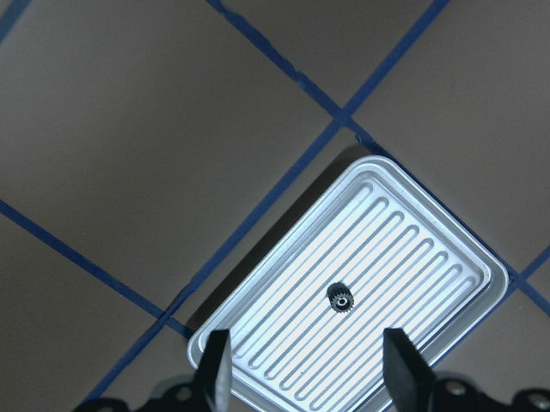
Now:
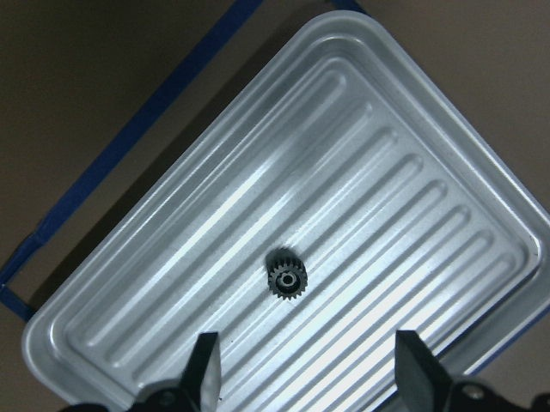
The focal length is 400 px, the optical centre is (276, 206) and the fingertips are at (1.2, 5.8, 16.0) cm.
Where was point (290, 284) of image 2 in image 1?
[344, 303]
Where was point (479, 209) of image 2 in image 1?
[453, 252]
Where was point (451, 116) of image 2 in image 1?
[435, 205]
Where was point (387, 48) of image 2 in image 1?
[398, 172]
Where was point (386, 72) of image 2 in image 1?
[398, 183]
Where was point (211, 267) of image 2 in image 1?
[295, 297]
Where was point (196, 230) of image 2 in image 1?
[286, 276]
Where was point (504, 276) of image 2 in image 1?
[469, 289]
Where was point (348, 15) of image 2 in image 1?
[375, 157]
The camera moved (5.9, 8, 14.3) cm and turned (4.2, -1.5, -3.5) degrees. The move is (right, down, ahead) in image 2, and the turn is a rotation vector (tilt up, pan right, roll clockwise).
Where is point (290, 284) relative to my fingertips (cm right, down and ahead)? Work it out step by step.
In image 1: (344, 303)
Lens distortion: small
With the camera's turn undone = (344, 303) rotated by (-4.2, 1.5, 3.5) degrees = (349, 340)
Shift in x = 349 - 290 = 59 px
Pixels from centre = 349 - 276 = 73 px
Depth = (focal length × move right - pixels from centre × move ahead) / shift = (400 × 5.9 - 73 × 14.3) / 59 = (2360 - 1043.9) / 59 = 1316.1 / 59 = 22.3 cm
Right of the camera = (x - centre x) × depth / focal length = (290 - 276) × 22.3 / 400 = 0.8 cm
Down from the camera = (y - centre y) × depth / focal length = (284 - 206) × 22.3 / 400 = 4.3 cm
Offset = (right, down, depth) - fingertips = (0.8, 4.3, 22.3) - (1.2, 5.8, 16.0) = (-0.4, -1.5, 6.3) cm
Between the fingers? no
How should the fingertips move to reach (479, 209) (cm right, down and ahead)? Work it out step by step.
In image 1: (453, 252)
Lens distortion: small
With the camera's turn undone = (453, 252) rotated by (-4.2, 1.5, 3.5) degrees = (464, 294)
Shift in y = 294 - 209 = 85 px
Pixels from centre = 294 - 206 = 88 px
Depth = (focal length × move down - pixels from centre × move ahead) / shift = (400 × 8 - 88 × 14.3) / 85 = (3200 - 1258.4) / 85 = 1941.6 / 85 = 22.8 cm
Right of the camera = (x - centre x) × depth / focal length = (479 - 276) × 22.8 / 400 = 11.6 cm
Down from the camera = (y - centre y) × depth / focal length = (209 - 206) × 22.8 / 400 = 0.2 cm
Offset = (right, down, depth) - fingertips = (11.6, 0.2, 22.8) - (1.2, 5.8, 16.0) = (10.4, -5.6, 6.8) cm
Between the fingers? no
